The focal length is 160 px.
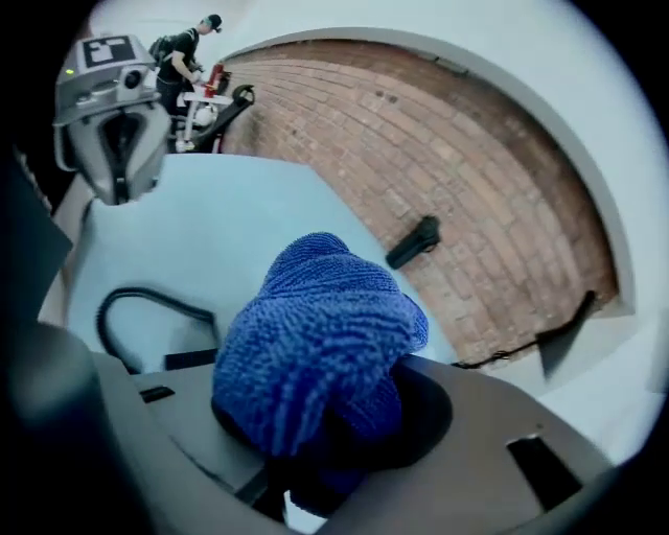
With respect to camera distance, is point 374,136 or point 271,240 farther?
point 374,136

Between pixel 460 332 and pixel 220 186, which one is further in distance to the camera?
pixel 460 332

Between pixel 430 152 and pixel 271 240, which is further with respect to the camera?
pixel 430 152

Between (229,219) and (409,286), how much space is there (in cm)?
57.5

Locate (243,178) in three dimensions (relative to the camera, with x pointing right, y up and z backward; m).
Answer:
(-0.277, 0.265, -0.401)

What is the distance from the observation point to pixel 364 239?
549 millimetres

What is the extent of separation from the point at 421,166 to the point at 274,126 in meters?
1.018

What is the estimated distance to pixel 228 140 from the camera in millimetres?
1399

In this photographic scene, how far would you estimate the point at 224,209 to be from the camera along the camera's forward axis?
0.997 feet

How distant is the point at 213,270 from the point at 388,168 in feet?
1.975

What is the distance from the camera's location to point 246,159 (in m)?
0.471

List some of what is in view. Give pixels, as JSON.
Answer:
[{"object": "cloth", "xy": [319, 335]}]

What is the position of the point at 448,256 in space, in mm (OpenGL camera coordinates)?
(372, 31, -450)

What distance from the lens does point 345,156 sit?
59.3 centimetres

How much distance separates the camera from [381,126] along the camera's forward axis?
0.468 m

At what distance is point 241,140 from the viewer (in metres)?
1.156

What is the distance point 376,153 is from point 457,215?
36.5cm

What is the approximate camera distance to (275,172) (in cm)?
51.1
